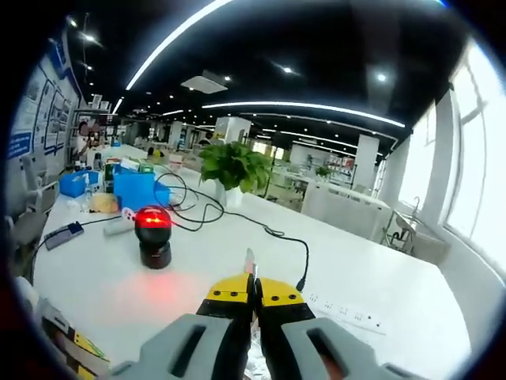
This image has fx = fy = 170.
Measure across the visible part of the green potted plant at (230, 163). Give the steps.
True size ≈ 26.1 cm
Endpoints: (215, 144), (251, 190)
Size in the image = √((251 - 215)² + (190 - 144)²) = 58 px
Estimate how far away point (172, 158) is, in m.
1.134
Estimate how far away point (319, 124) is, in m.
4.663
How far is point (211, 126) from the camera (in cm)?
517.5
